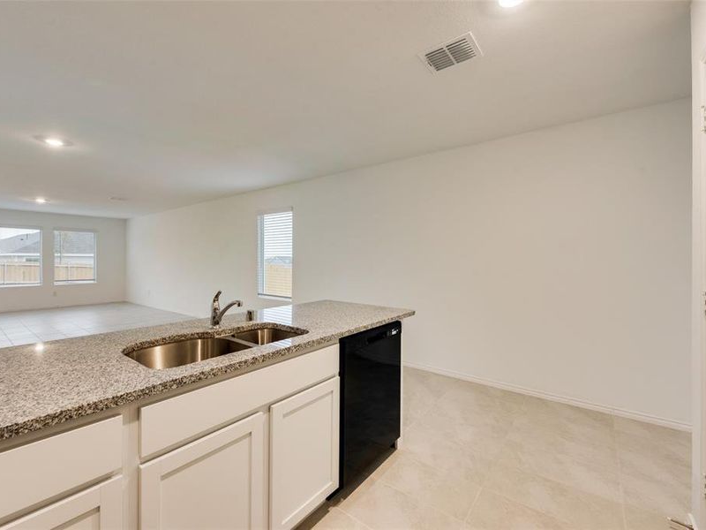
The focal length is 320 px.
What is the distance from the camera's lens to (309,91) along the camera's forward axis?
2.47m

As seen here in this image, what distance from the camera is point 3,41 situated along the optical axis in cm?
184

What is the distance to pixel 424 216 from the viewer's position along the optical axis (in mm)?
3912

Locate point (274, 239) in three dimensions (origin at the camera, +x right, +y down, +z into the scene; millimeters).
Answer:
(-1425, -447, 5768)

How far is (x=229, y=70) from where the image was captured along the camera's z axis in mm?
2181

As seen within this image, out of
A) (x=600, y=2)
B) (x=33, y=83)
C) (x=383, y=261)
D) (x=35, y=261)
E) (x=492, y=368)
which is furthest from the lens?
(x=35, y=261)

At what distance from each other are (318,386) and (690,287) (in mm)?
3035

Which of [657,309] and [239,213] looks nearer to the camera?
[657,309]

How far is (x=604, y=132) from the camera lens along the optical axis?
288cm

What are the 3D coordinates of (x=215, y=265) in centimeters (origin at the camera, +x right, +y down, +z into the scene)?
(-291, 1, 679)

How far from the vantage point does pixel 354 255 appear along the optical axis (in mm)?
4552

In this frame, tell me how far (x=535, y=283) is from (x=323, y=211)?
2988mm

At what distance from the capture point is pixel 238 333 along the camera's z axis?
1.83 metres

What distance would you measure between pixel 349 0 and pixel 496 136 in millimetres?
2249

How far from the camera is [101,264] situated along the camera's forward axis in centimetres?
931

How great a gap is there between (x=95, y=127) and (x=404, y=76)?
2.91 m

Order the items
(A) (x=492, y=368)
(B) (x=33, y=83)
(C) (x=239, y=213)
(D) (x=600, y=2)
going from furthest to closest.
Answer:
(C) (x=239, y=213) → (A) (x=492, y=368) → (B) (x=33, y=83) → (D) (x=600, y=2)

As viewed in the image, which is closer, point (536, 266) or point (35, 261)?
point (536, 266)

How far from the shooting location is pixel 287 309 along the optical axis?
2405 millimetres

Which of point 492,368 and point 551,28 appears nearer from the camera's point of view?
point 551,28

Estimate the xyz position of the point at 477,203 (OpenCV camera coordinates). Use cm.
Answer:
(135, -66, 353)

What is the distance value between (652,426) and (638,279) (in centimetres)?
118

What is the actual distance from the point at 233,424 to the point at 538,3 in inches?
95.8
